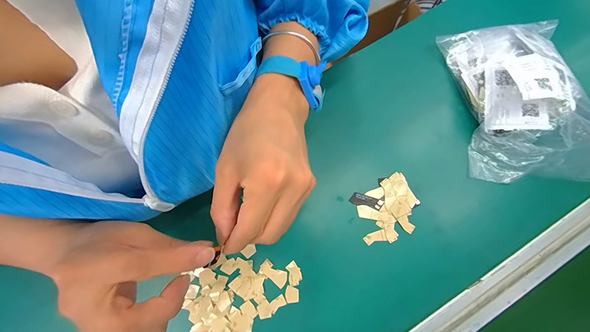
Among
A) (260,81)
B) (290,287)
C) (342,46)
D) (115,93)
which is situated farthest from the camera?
(290,287)

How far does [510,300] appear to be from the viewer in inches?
11.58

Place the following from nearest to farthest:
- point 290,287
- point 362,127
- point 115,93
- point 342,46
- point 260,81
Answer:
1. point 115,93
2. point 260,81
3. point 342,46
4. point 290,287
5. point 362,127

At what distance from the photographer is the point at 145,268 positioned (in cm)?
16.2

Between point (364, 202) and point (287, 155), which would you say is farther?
point (364, 202)

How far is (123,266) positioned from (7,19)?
0.141 metres

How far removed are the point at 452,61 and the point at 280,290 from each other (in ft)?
1.137

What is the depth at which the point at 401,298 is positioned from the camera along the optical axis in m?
0.290

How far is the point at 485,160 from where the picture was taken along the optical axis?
32.1 cm

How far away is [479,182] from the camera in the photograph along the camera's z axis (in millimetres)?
319

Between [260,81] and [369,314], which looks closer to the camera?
[260,81]

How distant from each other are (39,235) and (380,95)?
377 millimetres

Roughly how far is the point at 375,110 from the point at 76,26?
0.300 meters

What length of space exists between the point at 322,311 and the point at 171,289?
17.5cm

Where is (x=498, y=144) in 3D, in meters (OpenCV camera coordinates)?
(0.234, -0.025, 0.315)

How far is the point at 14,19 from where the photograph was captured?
13.7cm

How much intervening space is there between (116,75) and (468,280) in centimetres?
36.3

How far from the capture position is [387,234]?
0.307m

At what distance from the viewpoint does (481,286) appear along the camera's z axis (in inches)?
11.62

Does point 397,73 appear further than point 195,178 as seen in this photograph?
Yes

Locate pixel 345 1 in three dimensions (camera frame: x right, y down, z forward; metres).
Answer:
(0.046, -0.149, 0.248)

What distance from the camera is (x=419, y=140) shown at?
0.336 metres

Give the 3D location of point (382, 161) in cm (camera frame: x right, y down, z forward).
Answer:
(10.5, -0.5, 32.9)
